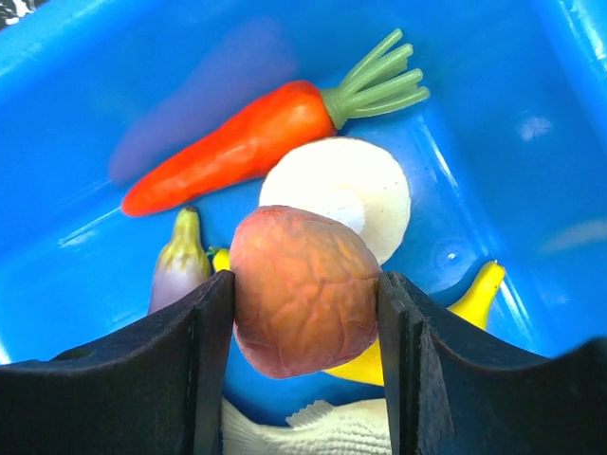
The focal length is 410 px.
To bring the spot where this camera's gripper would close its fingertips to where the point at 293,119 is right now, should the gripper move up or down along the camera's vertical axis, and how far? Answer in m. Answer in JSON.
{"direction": "up", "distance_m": 0.073}

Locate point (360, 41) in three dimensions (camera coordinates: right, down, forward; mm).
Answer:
(29, -92, 203)

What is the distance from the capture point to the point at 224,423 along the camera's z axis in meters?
0.242

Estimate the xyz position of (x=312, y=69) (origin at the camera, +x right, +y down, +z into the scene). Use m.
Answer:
(0.005, -0.081, 0.212)

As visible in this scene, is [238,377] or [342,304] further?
[238,377]

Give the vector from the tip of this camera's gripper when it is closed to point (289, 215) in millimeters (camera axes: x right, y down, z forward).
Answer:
(-7, -23, 1)

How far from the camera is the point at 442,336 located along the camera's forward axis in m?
0.083

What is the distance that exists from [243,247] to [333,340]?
4.5 centimetres

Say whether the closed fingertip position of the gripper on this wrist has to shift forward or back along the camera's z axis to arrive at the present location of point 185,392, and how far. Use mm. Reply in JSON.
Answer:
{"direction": "back", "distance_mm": 57}

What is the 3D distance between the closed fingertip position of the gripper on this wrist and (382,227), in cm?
7.5

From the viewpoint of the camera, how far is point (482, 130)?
0.185 metres

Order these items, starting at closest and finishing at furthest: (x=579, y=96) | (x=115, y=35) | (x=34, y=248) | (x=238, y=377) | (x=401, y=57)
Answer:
(x=579, y=96) < (x=115, y=35) < (x=401, y=57) < (x=238, y=377) < (x=34, y=248)

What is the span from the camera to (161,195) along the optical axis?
0.801 ft

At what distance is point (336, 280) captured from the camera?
0.133 meters

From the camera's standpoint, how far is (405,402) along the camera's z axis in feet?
0.324

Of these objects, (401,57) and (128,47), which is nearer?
(128,47)

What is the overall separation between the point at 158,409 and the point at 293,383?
185mm

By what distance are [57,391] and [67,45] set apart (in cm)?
13.1

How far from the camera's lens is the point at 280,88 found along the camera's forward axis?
0.710ft

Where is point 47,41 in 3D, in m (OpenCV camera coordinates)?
(-0.083, -0.060, 0.138)

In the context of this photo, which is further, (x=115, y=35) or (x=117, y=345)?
(x=115, y=35)

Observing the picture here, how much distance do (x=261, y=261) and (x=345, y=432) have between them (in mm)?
135

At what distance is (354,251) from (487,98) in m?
0.089

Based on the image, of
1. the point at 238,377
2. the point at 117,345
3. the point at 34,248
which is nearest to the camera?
the point at 117,345

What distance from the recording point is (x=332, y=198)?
8.16 inches

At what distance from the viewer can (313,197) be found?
0.208 m

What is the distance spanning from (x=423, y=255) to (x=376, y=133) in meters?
0.076
